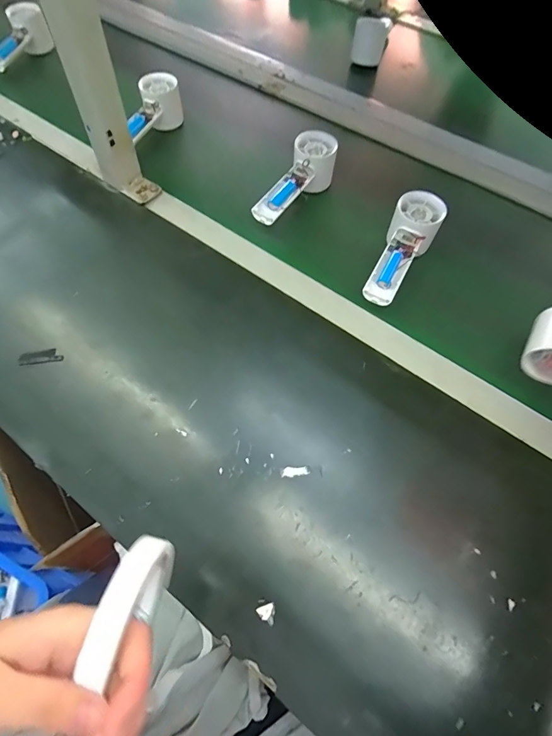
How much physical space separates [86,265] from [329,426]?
35.7 centimetres

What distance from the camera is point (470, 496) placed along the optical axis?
1.145 feet

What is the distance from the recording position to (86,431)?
371mm

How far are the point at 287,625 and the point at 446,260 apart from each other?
0.727 m

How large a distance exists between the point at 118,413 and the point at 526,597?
1.322 feet

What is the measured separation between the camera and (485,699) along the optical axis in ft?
0.914

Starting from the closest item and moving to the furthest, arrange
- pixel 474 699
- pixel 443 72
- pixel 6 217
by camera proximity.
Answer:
pixel 474 699, pixel 6 217, pixel 443 72

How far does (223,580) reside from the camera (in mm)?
314

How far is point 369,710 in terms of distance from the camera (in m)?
0.278

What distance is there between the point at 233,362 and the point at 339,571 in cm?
22.5

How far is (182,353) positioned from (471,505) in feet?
1.076

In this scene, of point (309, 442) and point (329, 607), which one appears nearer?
point (329, 607)

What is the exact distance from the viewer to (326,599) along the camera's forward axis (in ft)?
1.014

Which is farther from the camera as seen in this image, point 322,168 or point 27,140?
point 27,140

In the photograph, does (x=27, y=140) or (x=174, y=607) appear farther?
(x=27, y=140)

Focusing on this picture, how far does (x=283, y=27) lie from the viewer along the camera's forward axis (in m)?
0.983

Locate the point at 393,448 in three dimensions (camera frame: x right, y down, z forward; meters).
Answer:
(0.114, 0.079, 0.361)

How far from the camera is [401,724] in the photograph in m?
0.274

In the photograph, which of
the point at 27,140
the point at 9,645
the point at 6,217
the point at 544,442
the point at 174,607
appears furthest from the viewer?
the point at 27,140

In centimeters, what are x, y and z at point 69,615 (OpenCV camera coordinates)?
(-11.1, 13.3, 20.1)

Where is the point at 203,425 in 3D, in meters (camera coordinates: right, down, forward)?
(-0.072, 0.058, 0.374)

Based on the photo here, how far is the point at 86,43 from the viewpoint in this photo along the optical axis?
1.258ft

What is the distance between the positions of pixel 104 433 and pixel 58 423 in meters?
0.049
